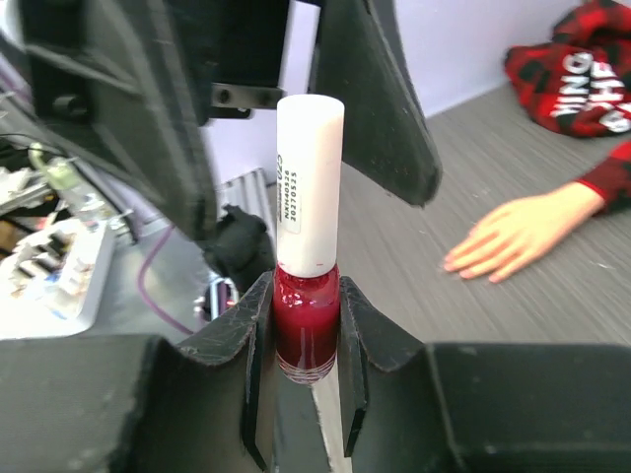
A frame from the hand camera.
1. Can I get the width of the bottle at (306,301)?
1.6 centimetres
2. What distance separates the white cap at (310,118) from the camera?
Roughly 8.1 centimetres.
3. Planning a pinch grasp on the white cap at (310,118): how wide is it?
Just about 1.5 centimetres.
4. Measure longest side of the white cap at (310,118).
4.6 centimetres end to end.
